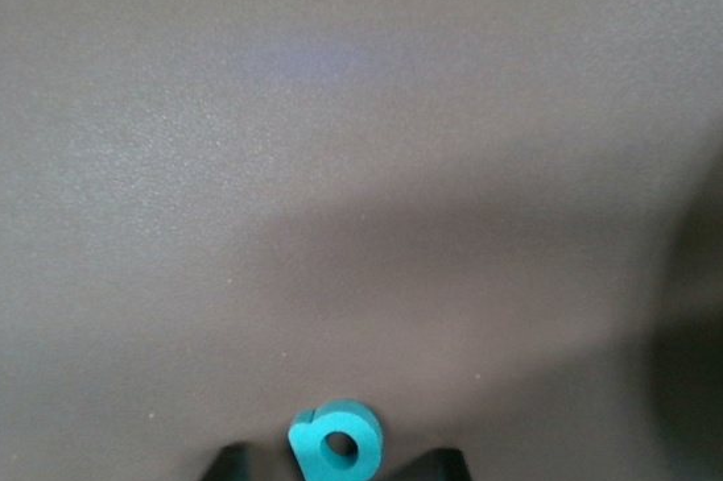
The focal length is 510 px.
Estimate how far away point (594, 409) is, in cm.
14.7
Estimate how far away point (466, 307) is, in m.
0.144
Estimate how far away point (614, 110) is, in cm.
13.3
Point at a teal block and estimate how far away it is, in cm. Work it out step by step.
Position in the image: (331, 472)
Opposite edges: (302, 471), (382, 439)
Apparent size = sqrt((382 - 302)^2 + (471 - 439)^2) = 86 px
True size ≈ 2.5 cm
Depth = focal length * true size / apparent size = 510 * 2.5 / 86 = 14.8 cm
